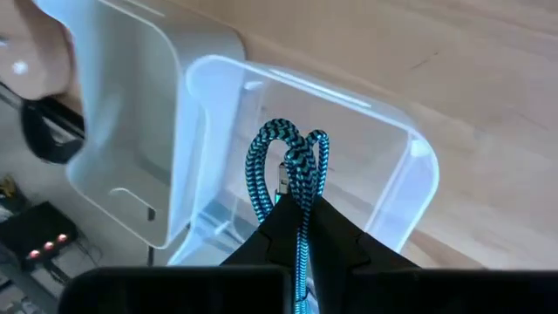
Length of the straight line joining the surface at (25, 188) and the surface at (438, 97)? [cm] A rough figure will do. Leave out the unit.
435
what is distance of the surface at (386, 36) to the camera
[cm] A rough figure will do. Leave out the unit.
17
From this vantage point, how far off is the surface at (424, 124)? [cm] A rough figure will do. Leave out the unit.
18
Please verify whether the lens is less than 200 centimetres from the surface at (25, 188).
No.
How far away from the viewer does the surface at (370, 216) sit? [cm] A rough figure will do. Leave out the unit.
23
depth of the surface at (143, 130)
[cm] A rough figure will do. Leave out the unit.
31
